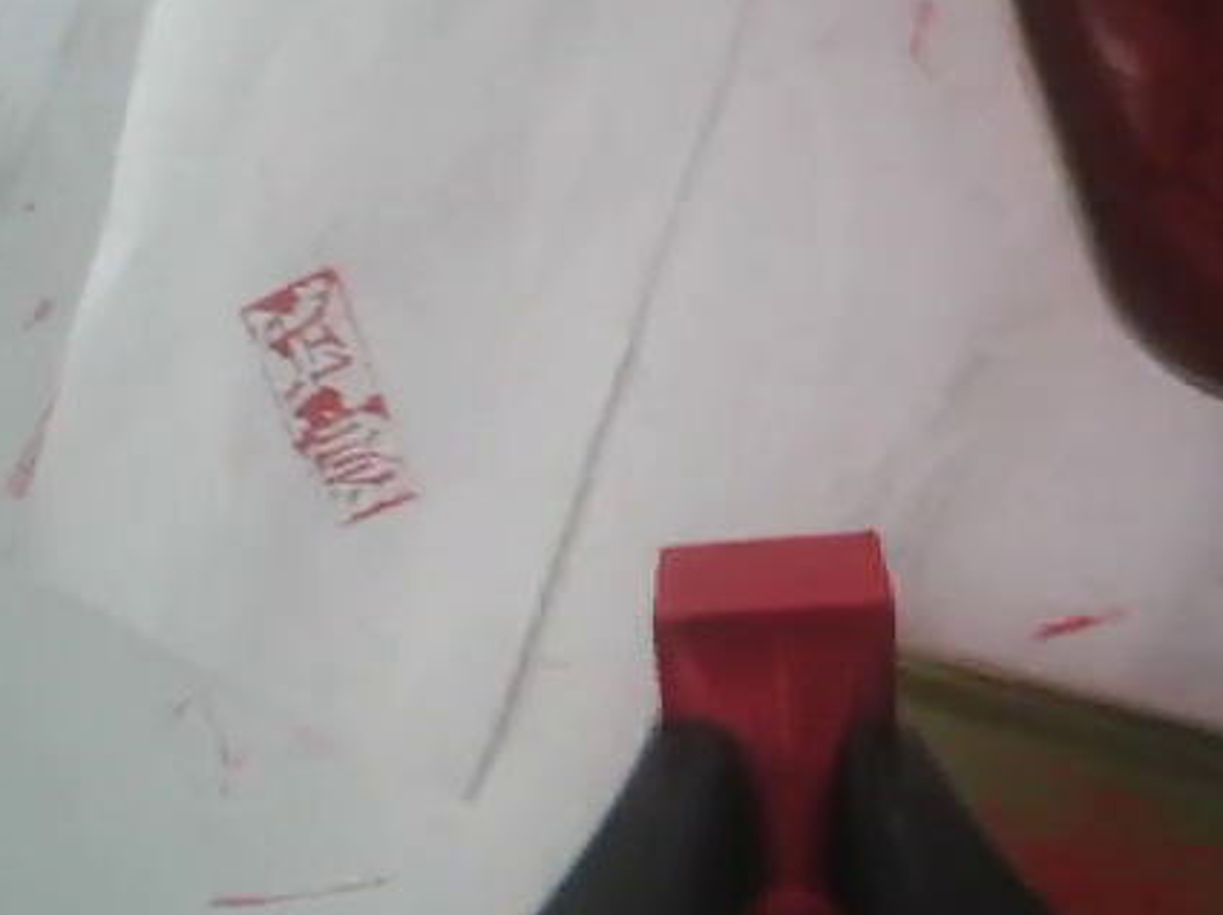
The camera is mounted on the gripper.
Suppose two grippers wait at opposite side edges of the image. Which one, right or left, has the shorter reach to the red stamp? Left.
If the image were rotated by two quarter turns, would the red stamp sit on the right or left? Right.
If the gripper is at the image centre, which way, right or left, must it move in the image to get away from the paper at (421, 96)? Right.
